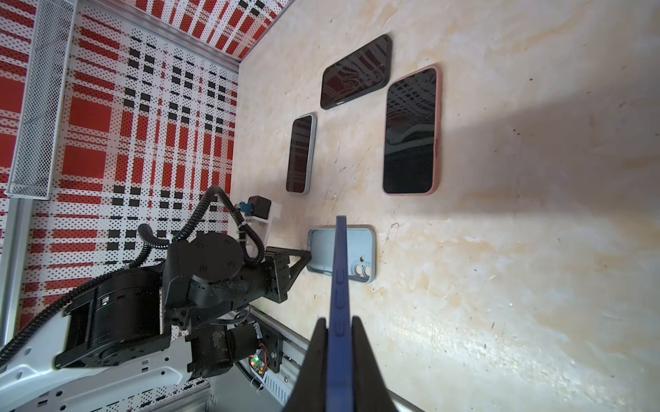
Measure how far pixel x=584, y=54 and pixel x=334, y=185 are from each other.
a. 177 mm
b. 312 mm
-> b
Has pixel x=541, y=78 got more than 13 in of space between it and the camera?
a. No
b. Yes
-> a
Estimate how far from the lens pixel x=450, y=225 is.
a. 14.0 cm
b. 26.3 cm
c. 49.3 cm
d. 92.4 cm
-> b
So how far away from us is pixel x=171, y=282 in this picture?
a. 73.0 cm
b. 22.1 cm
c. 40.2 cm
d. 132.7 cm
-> b
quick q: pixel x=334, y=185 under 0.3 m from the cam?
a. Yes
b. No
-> b
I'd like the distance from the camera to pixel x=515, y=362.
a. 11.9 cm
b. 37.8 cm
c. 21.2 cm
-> c
